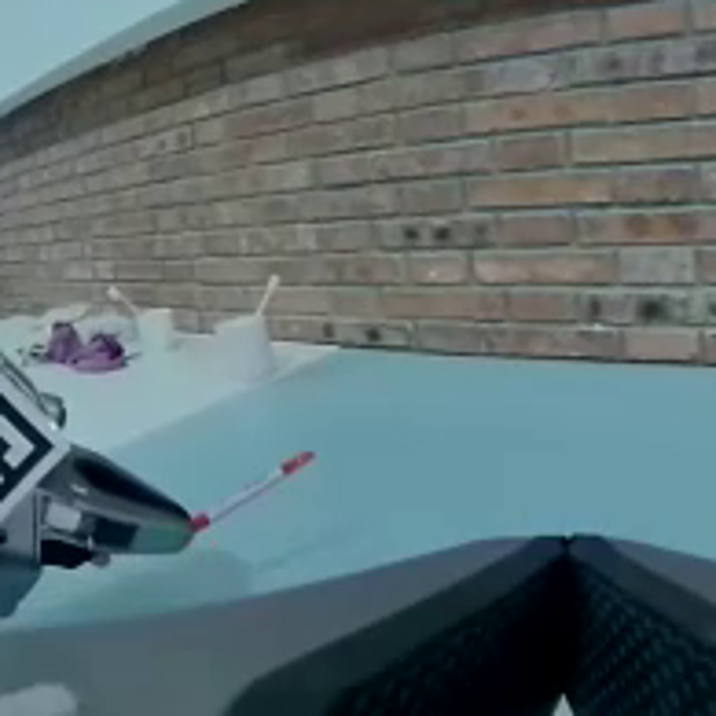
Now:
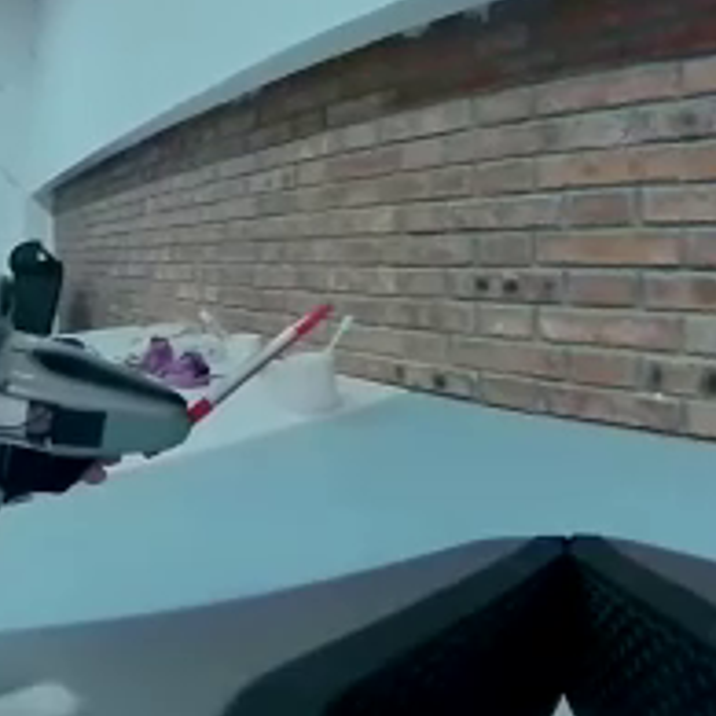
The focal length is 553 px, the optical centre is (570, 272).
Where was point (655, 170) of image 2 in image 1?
[583, 113]
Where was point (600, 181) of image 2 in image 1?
[528, 125]
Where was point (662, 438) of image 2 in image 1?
[604, 366]
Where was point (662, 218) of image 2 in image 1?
[592, 159]
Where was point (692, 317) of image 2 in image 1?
[625, 250]
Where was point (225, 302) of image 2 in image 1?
[123, 277]
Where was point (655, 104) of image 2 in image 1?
[581, 49]
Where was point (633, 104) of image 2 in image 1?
[558, 50]
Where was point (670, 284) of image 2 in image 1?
[602, 221]
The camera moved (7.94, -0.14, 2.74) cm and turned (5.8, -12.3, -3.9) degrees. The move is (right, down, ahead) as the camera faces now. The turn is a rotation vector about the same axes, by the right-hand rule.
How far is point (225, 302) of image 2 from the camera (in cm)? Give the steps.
Match in image 1: (123, 277)
Lens distortion: too large to triangulate
Depth ~ 137.8 cm
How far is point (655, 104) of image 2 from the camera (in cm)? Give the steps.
Match in image 1: (581, 49)
Lens distortion: too large to triangulate
Depth ~ 73.0 cm
